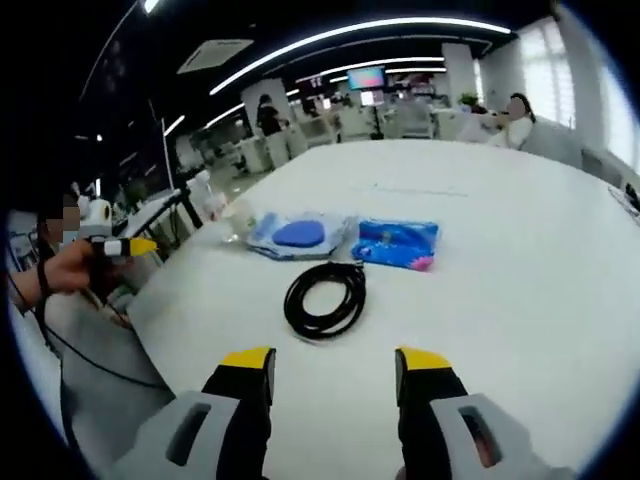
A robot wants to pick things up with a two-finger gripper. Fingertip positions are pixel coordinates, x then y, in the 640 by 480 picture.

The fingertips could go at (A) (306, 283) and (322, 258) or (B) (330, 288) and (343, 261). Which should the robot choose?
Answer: B

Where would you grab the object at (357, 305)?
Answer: [[336, 297], [374, 292]]

